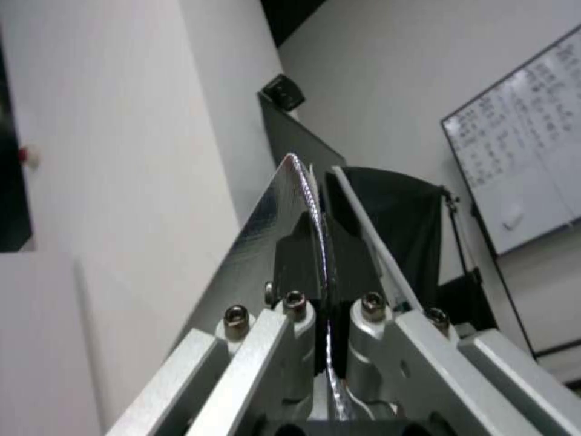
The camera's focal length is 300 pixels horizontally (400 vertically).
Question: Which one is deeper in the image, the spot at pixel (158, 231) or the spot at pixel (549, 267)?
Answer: the spot at pixel (549, 267)

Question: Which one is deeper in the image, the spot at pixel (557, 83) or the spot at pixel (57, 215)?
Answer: the spot at pixel (557, 83)

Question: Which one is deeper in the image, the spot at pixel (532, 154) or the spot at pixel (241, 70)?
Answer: the spot at pixel (532, 154)

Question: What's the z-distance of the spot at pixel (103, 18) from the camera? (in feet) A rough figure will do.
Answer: approximately 4 feet

